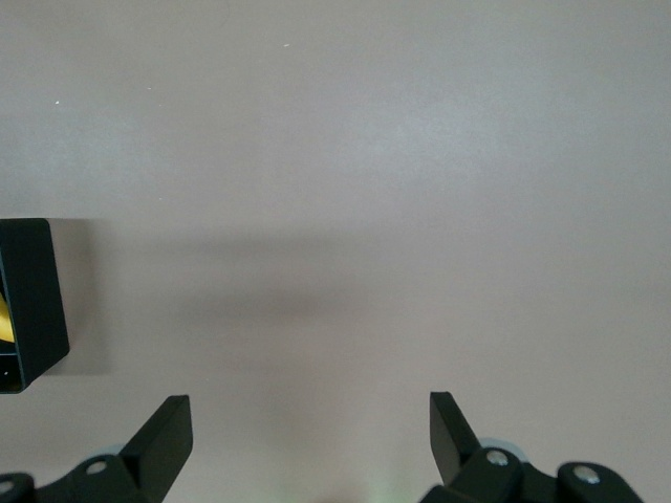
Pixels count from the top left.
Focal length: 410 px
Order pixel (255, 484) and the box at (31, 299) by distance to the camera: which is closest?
the box at (31, 299)
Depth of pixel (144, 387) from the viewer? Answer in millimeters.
659 millimetres
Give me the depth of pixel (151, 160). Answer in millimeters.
587 millimetres
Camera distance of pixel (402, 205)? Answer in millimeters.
576 millimetres
